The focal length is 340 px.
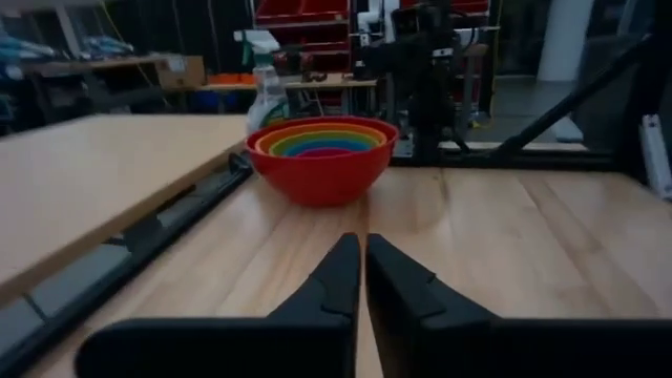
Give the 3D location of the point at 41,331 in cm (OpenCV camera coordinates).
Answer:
(-29.1, 13.6, 32.9)

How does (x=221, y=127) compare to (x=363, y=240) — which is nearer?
(x=363, y=240)

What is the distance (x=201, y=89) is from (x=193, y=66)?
7.52 inches

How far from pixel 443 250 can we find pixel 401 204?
0.450 feet

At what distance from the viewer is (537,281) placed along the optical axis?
37.1cm

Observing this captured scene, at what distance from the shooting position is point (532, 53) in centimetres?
435.1

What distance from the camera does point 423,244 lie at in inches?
17.74

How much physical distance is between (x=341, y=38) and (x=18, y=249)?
3387mm

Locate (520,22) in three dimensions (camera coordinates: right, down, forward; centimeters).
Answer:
(230.1, -215.2, 426.7)

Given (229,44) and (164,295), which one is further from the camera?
(229,44)

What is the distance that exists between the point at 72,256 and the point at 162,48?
177.15 inches

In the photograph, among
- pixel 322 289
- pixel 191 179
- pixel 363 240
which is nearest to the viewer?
pixel 322 289

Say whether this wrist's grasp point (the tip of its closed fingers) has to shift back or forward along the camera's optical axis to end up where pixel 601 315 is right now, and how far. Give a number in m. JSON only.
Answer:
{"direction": "forward", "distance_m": 0.214}

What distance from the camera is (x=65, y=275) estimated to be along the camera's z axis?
41.7cm

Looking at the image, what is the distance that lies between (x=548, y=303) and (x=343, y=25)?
11.365 feet

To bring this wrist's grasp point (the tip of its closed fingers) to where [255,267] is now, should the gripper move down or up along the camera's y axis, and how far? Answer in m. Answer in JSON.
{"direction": "down", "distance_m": 0.075}

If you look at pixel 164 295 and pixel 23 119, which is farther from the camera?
pixel 23 119

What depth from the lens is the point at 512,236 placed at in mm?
453

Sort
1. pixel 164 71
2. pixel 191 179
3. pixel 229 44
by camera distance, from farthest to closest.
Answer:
pixel 229 44 > pixel 164 71 > pixel 191 179

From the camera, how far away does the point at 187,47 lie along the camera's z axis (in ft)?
13.374

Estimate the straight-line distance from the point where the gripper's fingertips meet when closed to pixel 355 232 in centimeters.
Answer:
38.1

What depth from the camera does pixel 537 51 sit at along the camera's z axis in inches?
170.56

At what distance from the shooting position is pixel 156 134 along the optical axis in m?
0.906

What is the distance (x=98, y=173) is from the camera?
0.663 m

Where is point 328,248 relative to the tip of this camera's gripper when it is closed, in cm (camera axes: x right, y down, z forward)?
(-2.4, 5.6, 34.7)

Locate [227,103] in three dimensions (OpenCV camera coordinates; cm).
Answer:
(-110.3, -87.9, 335.4)

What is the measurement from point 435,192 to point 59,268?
54.8 centimetres
